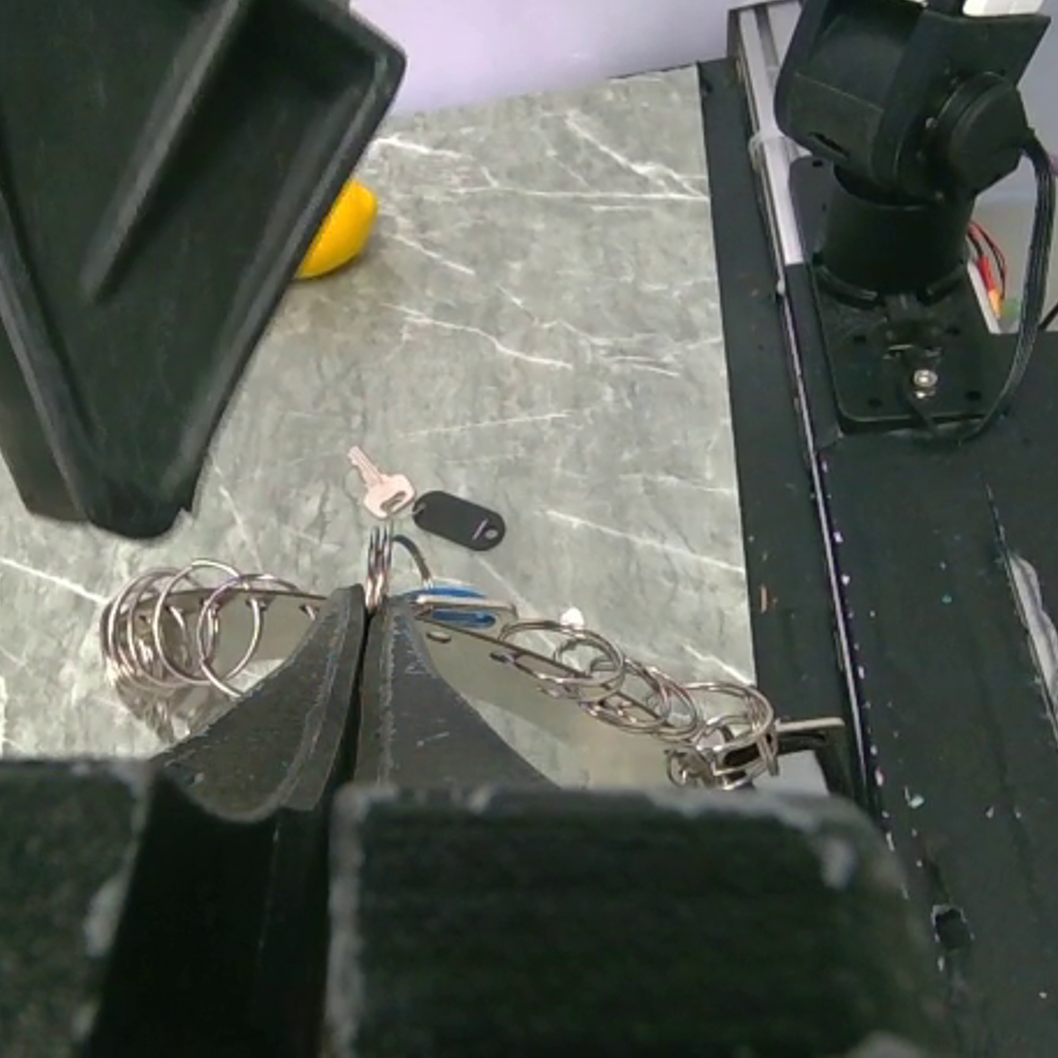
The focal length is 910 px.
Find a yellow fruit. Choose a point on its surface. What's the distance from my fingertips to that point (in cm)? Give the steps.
Where the fingertips would meet: pixel (375, 616), depth ≈ 14.9 cm
Yellow fruit: pixel (350, 234), depth ≈ 55.3 cm
Ahead = object depth - fingertip depth = 55.3 - 14.9 = 40.4 cm
Right of the fingertips ≈ -3.1 cm
Down from the fingertips ≈ -18.4 cm
Distance = √(ahead² + right² + down²) = √(40.4² + (-3.1)² + (-18.4)²) = 44.5 cm
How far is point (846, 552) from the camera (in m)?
0.376
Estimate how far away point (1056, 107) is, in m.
0.496
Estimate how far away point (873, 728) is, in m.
0.333
